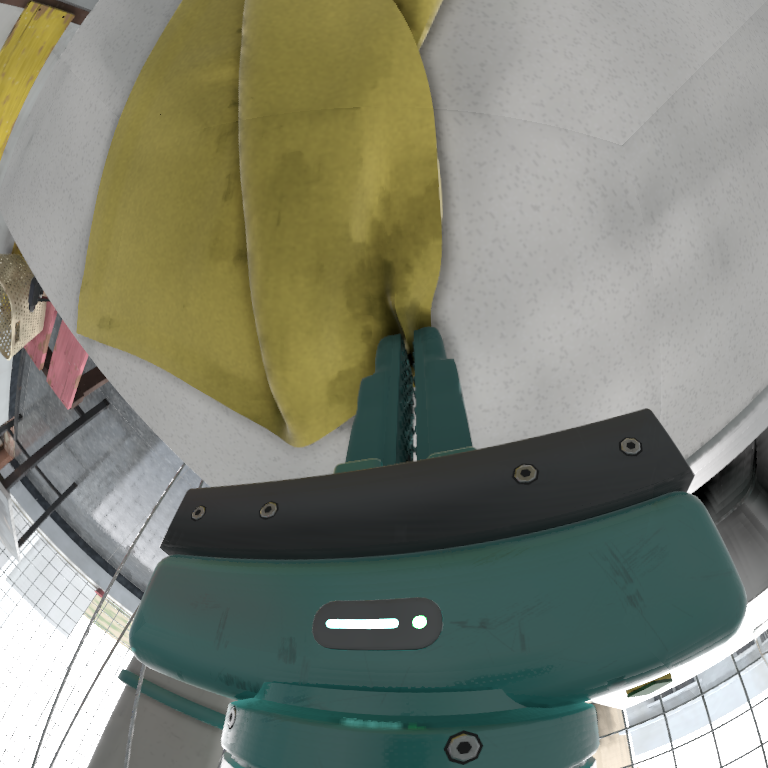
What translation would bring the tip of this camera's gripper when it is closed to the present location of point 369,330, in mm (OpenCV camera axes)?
(-19, -9, -2)

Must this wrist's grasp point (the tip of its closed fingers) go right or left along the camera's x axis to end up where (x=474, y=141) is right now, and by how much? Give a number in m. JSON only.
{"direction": "right", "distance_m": 0.024}

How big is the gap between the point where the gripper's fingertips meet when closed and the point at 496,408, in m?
0.05

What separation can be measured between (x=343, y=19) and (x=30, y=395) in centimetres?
270.5

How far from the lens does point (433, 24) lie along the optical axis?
0.301ft

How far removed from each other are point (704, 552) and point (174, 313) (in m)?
0.21

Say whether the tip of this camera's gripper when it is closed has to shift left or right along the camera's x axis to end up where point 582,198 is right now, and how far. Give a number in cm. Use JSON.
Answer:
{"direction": "right", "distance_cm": 7.1}

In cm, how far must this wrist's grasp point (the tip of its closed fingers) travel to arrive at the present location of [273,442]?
9.4

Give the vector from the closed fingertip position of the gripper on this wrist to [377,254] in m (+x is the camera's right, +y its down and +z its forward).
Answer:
(-0.015, -0.038, -0.016)

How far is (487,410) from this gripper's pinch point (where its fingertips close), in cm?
4.8

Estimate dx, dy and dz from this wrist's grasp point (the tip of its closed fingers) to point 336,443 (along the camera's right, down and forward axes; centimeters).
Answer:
(-3.7, 4.5, 3.1)

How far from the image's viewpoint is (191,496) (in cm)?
7.7

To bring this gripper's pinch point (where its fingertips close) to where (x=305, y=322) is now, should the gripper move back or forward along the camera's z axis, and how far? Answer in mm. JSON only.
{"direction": "back", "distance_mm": 18}

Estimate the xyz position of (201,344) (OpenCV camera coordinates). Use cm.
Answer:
(-9.3, -2.0, 16.2)

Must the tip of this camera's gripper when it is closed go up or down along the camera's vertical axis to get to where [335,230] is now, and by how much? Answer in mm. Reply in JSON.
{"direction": "up", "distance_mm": 42}

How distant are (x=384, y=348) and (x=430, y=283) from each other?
0.03 meters

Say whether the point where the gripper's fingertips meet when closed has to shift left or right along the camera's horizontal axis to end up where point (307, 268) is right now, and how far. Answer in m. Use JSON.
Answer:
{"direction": "left", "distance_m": 0.041}

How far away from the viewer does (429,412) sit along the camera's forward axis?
9.7 cm

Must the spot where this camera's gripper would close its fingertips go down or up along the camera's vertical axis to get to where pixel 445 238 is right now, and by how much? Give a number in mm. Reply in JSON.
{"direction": "up", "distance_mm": 45}

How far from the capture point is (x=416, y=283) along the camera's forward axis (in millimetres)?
135
